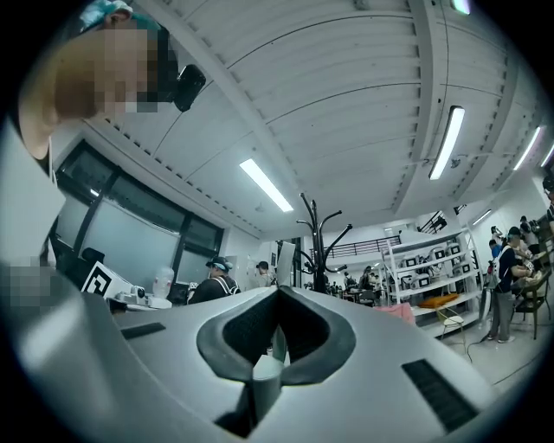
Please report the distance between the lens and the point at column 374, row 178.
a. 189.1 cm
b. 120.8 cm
a. 189.1 cm

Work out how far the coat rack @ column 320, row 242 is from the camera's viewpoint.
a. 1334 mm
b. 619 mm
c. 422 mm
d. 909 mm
b. 619 mm

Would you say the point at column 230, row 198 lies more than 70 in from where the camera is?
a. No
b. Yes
b. Yes

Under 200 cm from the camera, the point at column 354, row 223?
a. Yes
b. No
b. No

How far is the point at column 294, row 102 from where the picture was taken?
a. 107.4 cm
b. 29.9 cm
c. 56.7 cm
a. 107.4 cm

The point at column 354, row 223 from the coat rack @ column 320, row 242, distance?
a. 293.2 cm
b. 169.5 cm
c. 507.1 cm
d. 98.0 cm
a. 293.2 cm

